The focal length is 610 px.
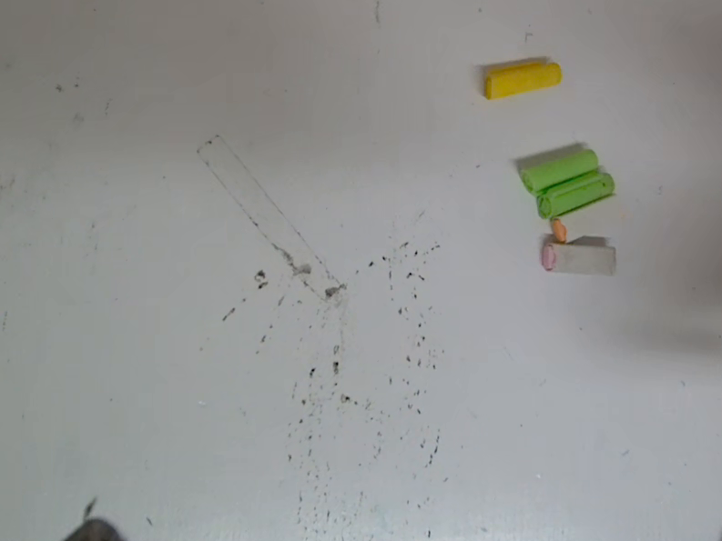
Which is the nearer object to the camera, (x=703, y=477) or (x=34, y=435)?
(x=34, y=435)

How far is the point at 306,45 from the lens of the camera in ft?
0.924

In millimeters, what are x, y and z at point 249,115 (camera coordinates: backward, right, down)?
(-276, -49, -66)

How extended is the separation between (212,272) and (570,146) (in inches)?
7.37

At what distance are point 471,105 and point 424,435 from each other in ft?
0.496

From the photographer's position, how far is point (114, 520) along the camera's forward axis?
0.868ft

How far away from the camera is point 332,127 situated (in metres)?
0.283

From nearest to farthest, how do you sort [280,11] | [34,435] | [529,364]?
[34,435] → [280,11] → [529,364]

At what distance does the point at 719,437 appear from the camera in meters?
0.321

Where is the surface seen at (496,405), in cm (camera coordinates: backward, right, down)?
(-29.7, 6.7, 6.0)

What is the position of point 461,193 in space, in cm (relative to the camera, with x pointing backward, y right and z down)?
(-29.5, 5.1, -3.6)

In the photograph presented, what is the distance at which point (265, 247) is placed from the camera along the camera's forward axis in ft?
0.909

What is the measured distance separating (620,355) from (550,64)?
5.76 inches

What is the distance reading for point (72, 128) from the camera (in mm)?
263

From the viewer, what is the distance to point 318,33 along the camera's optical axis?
28.3 cm

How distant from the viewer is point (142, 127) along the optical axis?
26.8 cm

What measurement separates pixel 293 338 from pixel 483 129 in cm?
13.2

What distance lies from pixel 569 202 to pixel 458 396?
0.106m

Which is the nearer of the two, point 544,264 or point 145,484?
point 145,484

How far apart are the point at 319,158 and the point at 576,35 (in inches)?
6.10

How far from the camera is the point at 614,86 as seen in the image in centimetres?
31.3

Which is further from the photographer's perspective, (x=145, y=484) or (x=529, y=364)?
(x=529, y=364)

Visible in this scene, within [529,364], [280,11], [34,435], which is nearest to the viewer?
[34,435]
